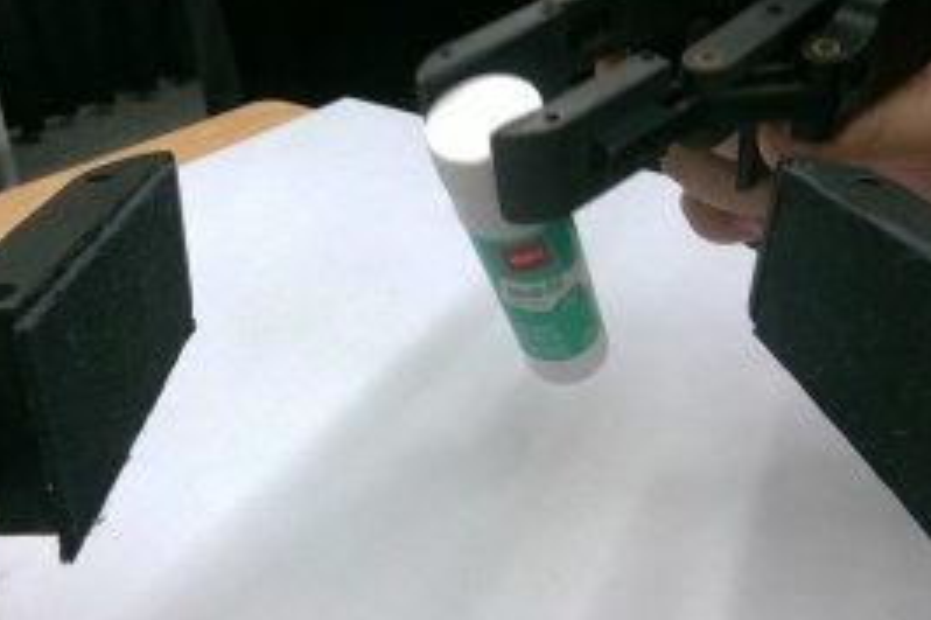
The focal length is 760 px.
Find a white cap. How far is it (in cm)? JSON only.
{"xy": [491, 99], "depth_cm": 15.6}
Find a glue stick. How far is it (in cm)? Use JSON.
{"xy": [533, 257], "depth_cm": 17.4}
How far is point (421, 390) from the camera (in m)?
0.33
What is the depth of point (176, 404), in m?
0.32
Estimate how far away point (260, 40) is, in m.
1.48
